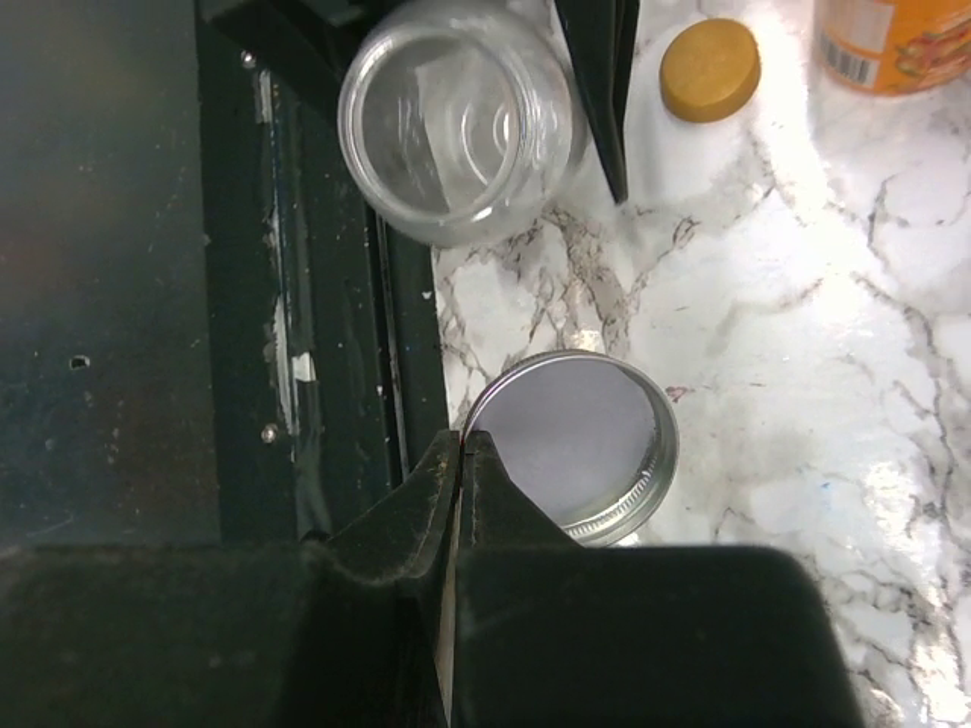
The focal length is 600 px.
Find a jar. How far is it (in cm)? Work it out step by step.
Pixel: (463, 122)
Edge pixels: (369, 35), (541, 206)
Size in the image = √((541 - 369)² + (206 - 35)²) = 243 px
Real size ≈ 7.0 cm
Distance = focal length × real size / size in the image = 600 × 7.0 / 243 = 17.3 cm
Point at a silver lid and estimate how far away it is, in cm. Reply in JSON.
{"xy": [581, 425], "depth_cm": 14.8}
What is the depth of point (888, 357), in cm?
21.6
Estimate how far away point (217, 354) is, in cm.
36.3
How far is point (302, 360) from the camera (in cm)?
33.7
